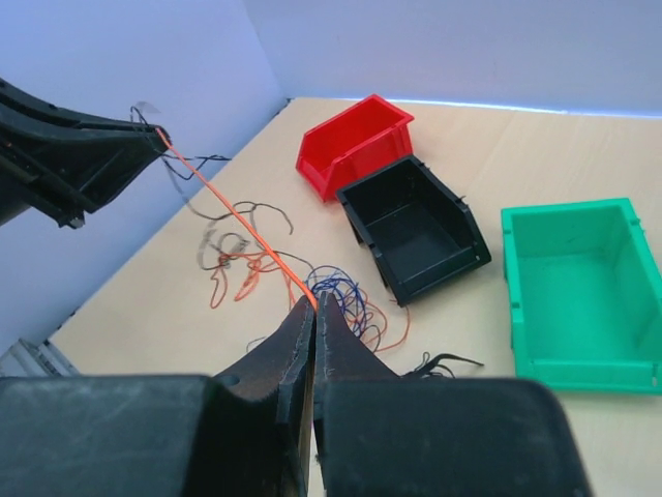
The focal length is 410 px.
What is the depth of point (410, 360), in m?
0.446
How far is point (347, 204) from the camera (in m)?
0.528
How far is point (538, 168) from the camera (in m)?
0.569
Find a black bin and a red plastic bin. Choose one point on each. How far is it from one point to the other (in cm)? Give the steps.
Black bin: pixel (419, 230), depth ≈ 56.3 cm
Red plastic bin: pixel (334, 166), depth ≈ 59.7 cm
Gap across the image ≈ 15.0 cm
Depth gap = 59.7 - 56.3 = 3.4 cm
Distance = √(gap across the image² + depth gap²) = √(15.0² + 3.4²) = 15.4 cm
